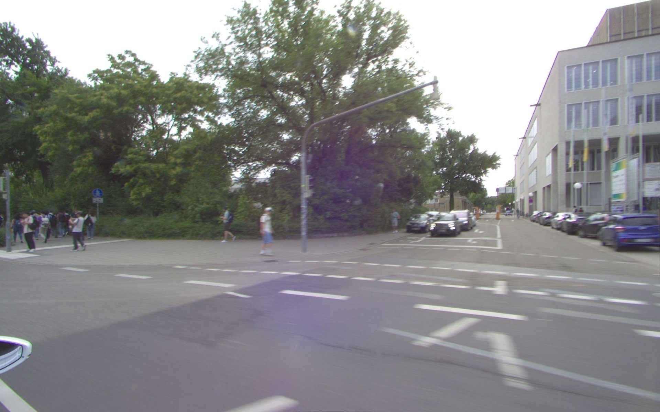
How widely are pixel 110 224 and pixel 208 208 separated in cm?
719

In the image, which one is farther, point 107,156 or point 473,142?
point 473,142

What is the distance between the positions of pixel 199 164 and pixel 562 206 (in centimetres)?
3910

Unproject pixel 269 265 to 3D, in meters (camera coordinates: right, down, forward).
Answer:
(-1.96, 1.64, 10.79)

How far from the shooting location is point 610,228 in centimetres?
1506

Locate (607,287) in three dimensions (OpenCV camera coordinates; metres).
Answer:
(5.88, 1.54, 7.17)

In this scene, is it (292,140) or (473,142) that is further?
(473,142)

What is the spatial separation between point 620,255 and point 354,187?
13.7 m

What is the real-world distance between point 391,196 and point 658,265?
938 inches

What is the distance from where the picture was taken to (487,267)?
9.95 m

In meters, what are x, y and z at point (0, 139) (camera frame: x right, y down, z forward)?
(-27.79, -5.86, 28.42)

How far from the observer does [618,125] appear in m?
36.8

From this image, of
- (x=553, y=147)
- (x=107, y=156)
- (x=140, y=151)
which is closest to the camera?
(x=140, y=151)

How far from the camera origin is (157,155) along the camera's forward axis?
76.3ft

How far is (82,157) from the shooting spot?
22.7 metres

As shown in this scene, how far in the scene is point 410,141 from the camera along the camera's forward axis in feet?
81.2

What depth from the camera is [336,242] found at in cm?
1895

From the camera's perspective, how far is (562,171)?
38744 millimetres

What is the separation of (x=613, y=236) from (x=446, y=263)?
8964 millimetres

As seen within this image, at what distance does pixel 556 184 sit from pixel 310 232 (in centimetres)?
3830

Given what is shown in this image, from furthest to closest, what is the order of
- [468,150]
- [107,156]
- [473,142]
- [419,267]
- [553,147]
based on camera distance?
1. [473,142]
2. [468,150]
3. [553,147]
4. [107,156]
5. [419,267]

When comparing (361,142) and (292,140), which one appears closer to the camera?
(292,140)

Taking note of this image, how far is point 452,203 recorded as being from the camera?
72405mm
